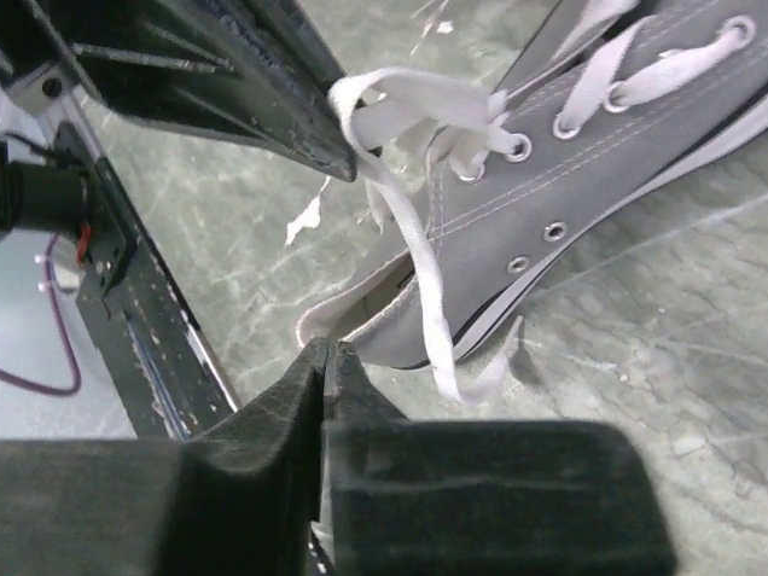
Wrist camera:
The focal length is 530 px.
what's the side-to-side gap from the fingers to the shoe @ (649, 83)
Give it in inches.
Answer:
Estimate: 3.7 inches right.
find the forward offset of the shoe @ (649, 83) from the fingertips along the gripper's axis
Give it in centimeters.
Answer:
It's 6.2 centimeters.
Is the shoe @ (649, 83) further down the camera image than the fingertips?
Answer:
No.
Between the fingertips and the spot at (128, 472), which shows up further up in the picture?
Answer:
The fingertips are further up in the picture.
